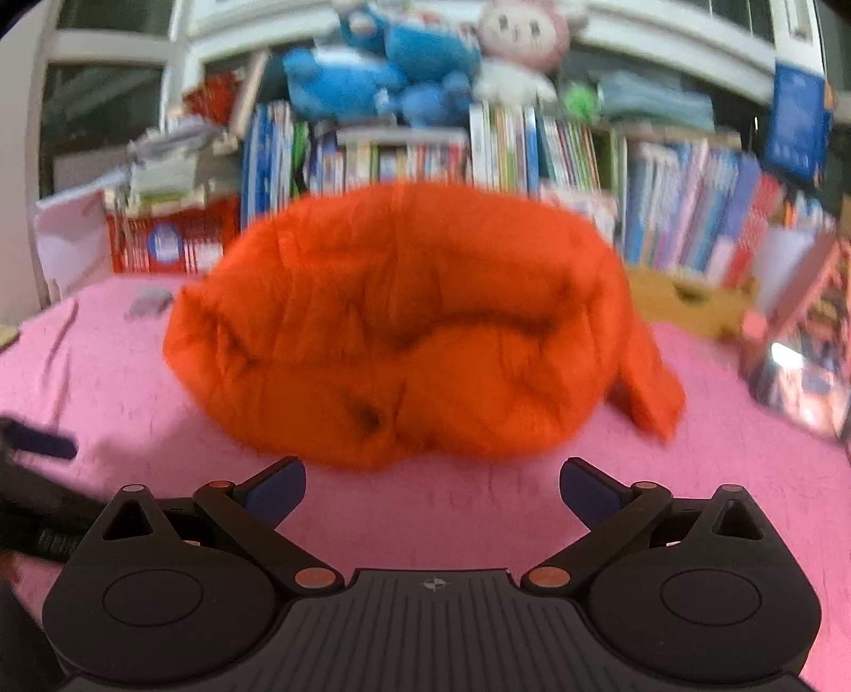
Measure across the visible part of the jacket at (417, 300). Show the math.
Real span ≈ 18.8 cm
Edge pixels: (409, 181), (429, 453)
Apparent span = √((429 - 409)² + (453 - 181)²) = 273 px
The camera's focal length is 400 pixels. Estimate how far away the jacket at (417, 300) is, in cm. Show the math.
Depth = focal length · real span / apparent span = 400 · 18.8 / 273 = 27.5 cm
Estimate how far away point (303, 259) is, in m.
0.324
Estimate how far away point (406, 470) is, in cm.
26.0
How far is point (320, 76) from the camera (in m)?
0.465
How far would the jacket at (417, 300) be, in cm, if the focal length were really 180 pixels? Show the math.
Depth = focal length · real span / apparent span = 180 · 18.8 / 273 = 12.4 cm
